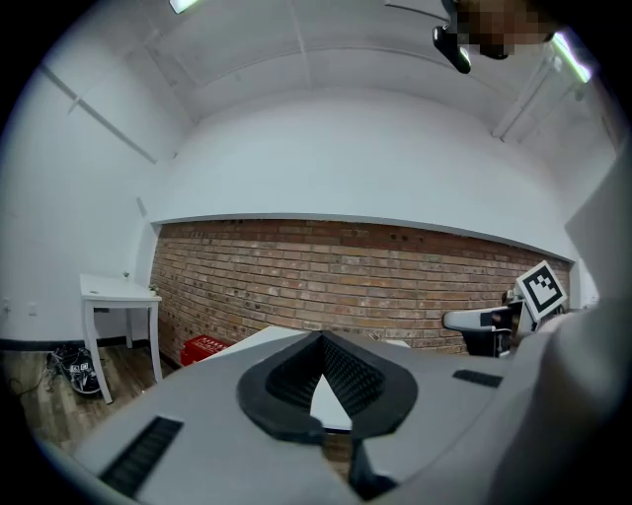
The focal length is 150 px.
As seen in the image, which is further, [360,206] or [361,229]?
[361,229]

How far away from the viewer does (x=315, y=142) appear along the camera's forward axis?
0.93 meters

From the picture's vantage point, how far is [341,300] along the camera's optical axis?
0.83 metres

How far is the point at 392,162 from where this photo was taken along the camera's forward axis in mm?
813

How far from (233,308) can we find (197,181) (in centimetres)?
115.2

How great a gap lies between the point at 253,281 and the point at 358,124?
140.0cm

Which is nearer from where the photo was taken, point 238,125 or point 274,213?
point 274,213

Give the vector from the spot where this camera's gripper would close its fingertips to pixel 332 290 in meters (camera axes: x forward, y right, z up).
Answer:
(0.737, 0.076, -0.160)

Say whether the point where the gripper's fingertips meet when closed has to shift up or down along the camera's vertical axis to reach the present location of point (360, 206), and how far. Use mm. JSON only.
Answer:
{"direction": "up", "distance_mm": 316}

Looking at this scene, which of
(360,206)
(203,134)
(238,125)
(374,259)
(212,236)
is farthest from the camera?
(203,134)

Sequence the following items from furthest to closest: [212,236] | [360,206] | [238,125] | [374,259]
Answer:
[238,125], [212,236], [374,259], [360,206]

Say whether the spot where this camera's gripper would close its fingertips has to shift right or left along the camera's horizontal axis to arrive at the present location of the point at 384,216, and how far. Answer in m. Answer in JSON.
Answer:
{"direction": "right", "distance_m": 0.354}

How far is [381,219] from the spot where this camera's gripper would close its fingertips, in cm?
79.4

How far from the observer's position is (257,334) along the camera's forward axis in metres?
0.67

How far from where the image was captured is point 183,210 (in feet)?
3.27

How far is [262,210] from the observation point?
866 millimetres

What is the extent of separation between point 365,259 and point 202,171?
1.58m

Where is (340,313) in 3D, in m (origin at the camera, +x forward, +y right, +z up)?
(0.813, 0.128, -0.340)

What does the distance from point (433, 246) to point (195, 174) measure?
6.741 feet

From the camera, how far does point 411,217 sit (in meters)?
0.73

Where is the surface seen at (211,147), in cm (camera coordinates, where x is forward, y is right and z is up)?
(113.5, -108.2, 109.2)

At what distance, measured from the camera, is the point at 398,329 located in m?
0.74

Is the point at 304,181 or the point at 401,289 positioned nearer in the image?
the point at 401,289

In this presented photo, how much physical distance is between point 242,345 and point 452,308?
1176 mm

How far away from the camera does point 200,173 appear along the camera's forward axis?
1.06 metres

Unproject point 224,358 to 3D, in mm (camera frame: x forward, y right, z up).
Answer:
(63, -50, -57)

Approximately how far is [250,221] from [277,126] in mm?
884
